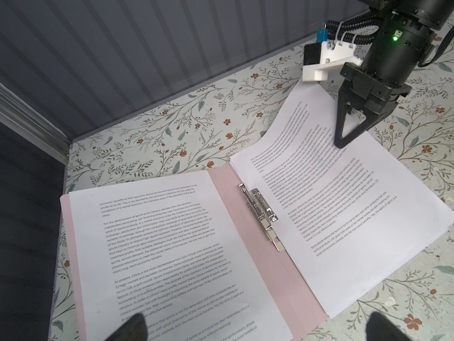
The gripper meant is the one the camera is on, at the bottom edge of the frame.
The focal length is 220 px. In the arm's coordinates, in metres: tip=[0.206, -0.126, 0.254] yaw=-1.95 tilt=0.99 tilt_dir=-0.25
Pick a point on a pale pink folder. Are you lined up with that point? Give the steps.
Pale pink folder: pixel (230, 206)
Going straight down, the gripper lands at: (287, 330)
Error right in the image ≈ -0.086 m
Error up in the image ≈ 0.180 m
Image right, in the arm's axes = (cos(yaw), sin(yaw)) = (cos(-1.95), sin(-1.95)) = (-0.370, -0.929)
Image up, in the arm's axes = (-sin(yaw), cos(yaw)) = (0.929, -0.370)
Move = error right · image right + error up · image up = -0.086 · (-0.370, -0.929) + 0.180 · (0.929, -0.370) = (0.199, 0.013) m
New position = tip + move = (0.206, -0.126) + (0.199, 0.013) = (0.405, -0.113) m
Distance to move = √(0.199² + 0.013²) = 0.199 m
Lined up (within 0.02 m)? 0.199 ≥ 0.02, so no
